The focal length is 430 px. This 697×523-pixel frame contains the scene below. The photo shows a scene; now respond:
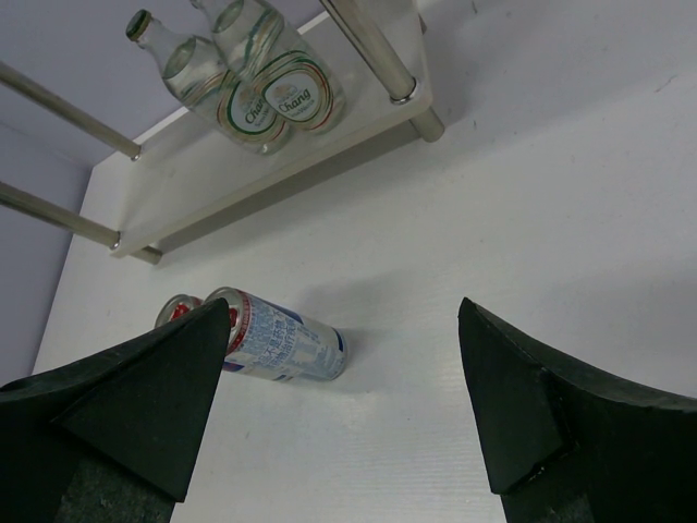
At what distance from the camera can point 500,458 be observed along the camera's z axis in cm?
10.3

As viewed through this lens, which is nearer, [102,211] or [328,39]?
[328,39]

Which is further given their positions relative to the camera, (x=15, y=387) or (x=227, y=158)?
(x=227, y=158)

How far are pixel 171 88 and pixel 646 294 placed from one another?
42.2 cm

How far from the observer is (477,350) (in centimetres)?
12.3

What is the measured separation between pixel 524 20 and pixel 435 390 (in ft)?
1.207

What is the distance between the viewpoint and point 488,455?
4.47 inches

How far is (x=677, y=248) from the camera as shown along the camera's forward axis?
0.926 ft

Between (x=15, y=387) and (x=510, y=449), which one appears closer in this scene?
(x=15, y=387)

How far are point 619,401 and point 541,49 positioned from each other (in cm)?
42.3

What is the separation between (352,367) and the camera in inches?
15.33

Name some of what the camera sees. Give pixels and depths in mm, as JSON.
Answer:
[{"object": "cans", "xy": [278, 338], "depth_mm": 322}]

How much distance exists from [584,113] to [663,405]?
1.176 feet

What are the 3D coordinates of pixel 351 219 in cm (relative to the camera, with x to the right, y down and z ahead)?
(-0.6, -4.2, 45.6)

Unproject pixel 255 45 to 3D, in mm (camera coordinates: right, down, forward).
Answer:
(-82, -173, 342)

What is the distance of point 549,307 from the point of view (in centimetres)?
31.5

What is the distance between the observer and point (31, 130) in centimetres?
85.2

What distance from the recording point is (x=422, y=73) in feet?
1.242
